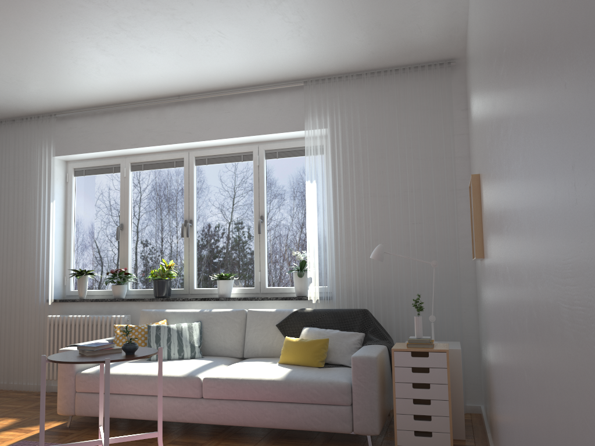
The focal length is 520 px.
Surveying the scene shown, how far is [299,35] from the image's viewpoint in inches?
151

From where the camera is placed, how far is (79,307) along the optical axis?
5.25m

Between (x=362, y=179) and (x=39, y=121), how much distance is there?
352cm

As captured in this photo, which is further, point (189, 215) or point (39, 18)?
point (189, 215)

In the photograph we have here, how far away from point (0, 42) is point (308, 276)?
302 cm

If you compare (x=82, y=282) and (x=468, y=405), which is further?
(x=82, y=282)

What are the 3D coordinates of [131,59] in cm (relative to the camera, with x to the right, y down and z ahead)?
(-136, -141, 421)

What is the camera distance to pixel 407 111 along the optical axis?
4.38 meters

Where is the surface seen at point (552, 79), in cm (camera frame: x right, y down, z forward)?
(48, -29, 98)

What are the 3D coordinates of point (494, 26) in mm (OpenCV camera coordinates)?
(741, -773, 1936)

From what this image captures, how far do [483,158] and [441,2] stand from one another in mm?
1288

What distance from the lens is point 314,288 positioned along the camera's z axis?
4483 mm

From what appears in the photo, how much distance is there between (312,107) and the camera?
4635 millimetres

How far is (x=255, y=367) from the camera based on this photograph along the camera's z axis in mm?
3732

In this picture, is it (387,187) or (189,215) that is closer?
(387,187)

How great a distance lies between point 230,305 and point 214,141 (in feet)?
5.22

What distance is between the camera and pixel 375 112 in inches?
176

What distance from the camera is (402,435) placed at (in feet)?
10.5

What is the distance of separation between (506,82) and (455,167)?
106 inches

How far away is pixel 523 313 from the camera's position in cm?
153

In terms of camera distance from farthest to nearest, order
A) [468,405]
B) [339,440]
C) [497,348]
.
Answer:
[468,405] → [339,440] → [497,348]

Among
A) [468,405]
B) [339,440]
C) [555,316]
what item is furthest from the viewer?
[468,405]

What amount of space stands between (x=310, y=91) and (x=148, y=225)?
2.20 m
